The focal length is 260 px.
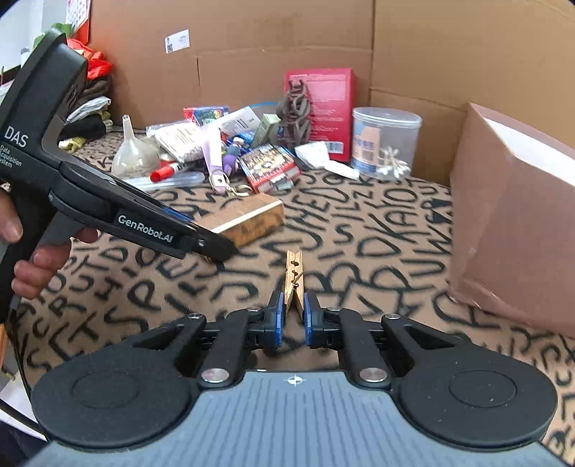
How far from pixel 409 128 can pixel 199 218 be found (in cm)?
26.4

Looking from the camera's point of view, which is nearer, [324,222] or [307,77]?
[324,222]

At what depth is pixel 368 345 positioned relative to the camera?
0.071 m

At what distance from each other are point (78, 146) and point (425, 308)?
2.711ft

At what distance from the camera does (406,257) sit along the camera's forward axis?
21.7cm

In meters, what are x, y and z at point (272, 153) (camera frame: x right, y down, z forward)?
(-0.029, -0.102, 0.336)

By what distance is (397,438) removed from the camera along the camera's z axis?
0.036m

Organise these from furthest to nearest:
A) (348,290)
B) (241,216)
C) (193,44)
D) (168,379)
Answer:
(193,44) > (241,216) > (348,290) > (168,379)

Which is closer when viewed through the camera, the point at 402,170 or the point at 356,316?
the point at 356,316

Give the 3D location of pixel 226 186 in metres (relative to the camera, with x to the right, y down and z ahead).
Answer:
(-0.084, -0.056, 0.319)

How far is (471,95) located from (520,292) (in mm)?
285

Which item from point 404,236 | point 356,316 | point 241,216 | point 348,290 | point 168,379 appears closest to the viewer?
point 168,379

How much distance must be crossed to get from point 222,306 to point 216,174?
0.195 m

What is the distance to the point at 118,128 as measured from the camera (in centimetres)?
64.1

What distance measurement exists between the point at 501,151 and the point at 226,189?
28.7 centimetres

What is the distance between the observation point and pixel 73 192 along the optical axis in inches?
3.42

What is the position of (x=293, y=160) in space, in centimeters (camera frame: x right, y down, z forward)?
(-0.2, -8.4, 30.6)

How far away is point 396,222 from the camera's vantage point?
0.860 ft

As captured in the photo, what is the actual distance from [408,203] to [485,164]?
132 mm

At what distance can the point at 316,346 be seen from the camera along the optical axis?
0.316 feet

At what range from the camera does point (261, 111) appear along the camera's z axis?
0.433m

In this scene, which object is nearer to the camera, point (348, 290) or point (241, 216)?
point (348, 290)

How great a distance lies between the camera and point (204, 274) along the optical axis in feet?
0.643
